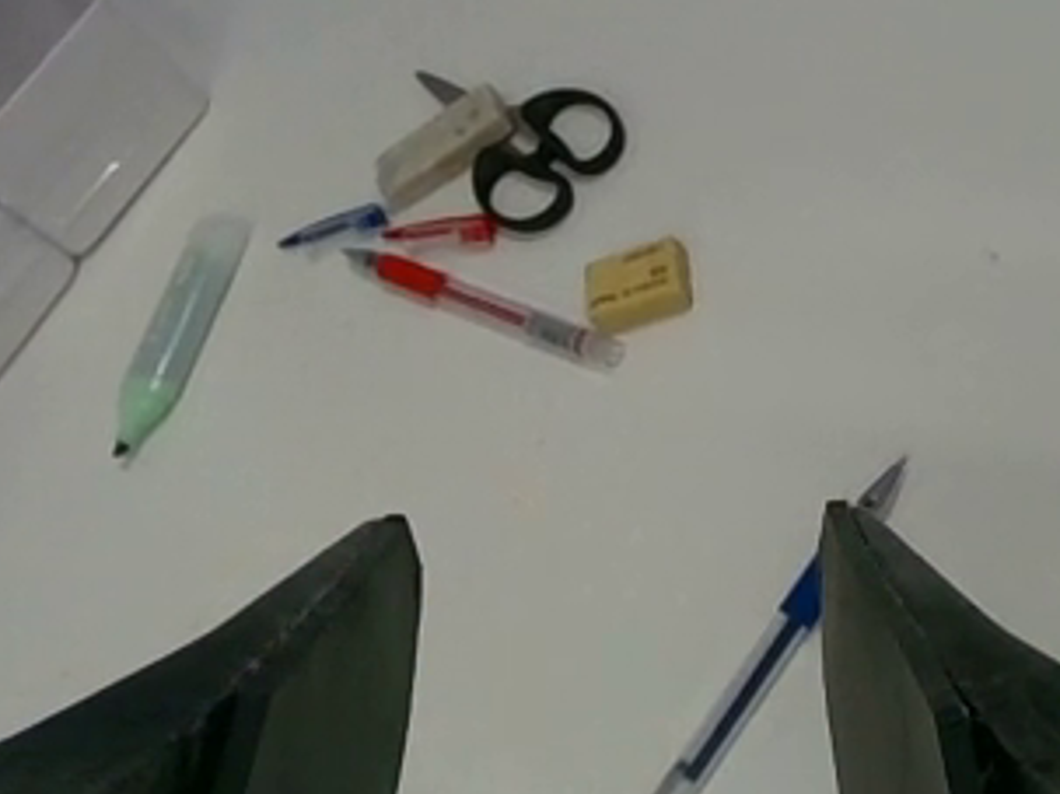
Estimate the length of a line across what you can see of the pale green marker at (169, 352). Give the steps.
Physical size ≈ 10.8 cm
Edge pixels: (119, 461), (233, 213)
Size in the image = √((233 - 119)² + (461 - 213)²) = 273 px
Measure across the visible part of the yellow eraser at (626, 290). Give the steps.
Physical size ≈ 3.3 cm
Edge pixels: (588, 302), (686, 273)
Size in the image = √((686 - 588)² + (302 - 273)²) = 102 px
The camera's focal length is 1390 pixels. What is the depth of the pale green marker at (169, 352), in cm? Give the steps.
Depth = focal length · physical size / size in the image = 1390 · 10.8 / 273 = 55.0 cm
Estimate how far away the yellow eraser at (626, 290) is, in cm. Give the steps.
Depth = focal length · physical size / size in the image = 1390 · 3.3 / 102 = 45.0 cm
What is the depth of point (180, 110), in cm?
59.2
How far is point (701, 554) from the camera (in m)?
0.396
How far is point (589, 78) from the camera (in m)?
0.509
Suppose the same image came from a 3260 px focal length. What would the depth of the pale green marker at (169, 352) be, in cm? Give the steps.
Depth = focal length · physical size / size in the image = 3260 · 10.8 / 273 = 129.0 cm
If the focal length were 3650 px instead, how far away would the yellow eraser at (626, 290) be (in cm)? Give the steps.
Depth = focal length · physical size / size in the image = 3650 · 3.3 / 102 = 118.1 cm
